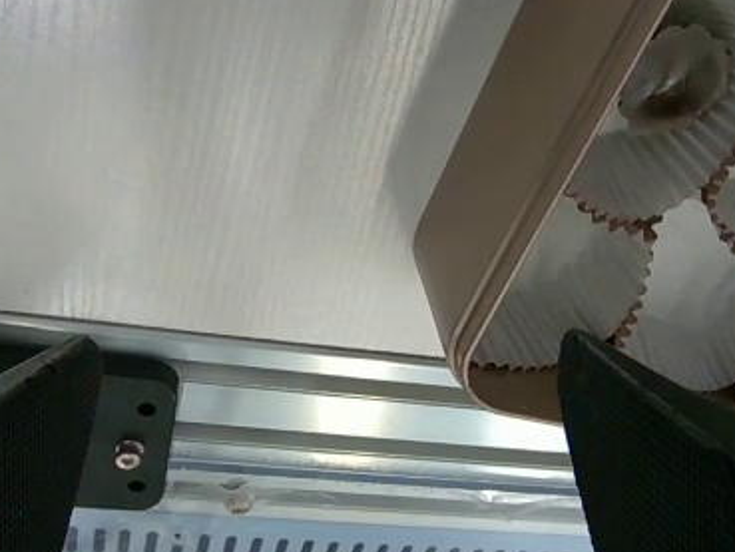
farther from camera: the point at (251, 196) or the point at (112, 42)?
point at (251, 196)

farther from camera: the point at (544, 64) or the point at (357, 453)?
point at (357, 453)

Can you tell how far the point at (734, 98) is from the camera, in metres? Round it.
0.21

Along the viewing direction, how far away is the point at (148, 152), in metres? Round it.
0.22

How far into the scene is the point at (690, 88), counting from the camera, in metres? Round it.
0.21

